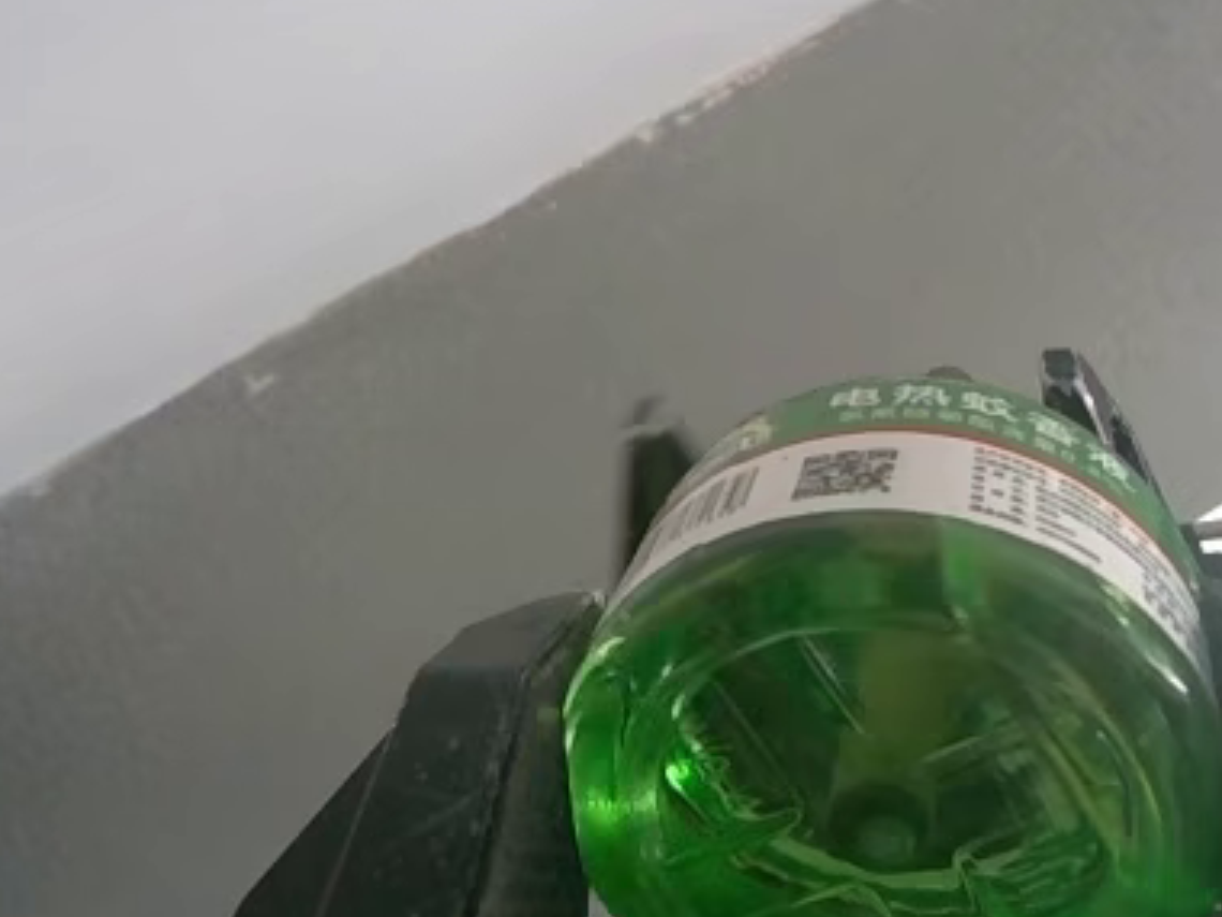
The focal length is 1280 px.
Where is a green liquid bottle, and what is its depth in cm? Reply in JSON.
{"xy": [898, 738], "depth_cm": 8.2}
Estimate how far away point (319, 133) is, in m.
0.42
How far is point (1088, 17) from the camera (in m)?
0.72
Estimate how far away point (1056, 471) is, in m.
0.09
